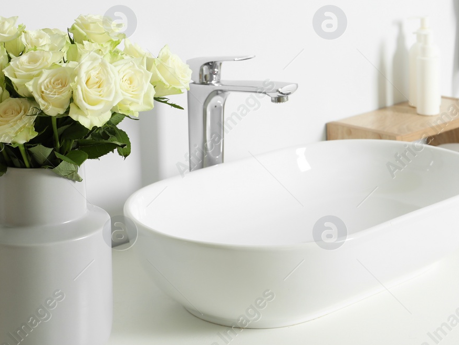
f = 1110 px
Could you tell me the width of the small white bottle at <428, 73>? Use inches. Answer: 1.6 inches wide.
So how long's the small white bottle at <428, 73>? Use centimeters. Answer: It measures roughly 16.6 centimeters.
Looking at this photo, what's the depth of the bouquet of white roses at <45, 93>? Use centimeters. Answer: 120.8 centimeters.
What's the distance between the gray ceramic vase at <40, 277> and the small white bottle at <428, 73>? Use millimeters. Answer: It's about 902 millimeters.
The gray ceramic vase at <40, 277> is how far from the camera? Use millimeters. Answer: Maybe 1259 millimeters.
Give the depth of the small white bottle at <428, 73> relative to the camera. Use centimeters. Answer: Somewhere near 191.3 centimeters.
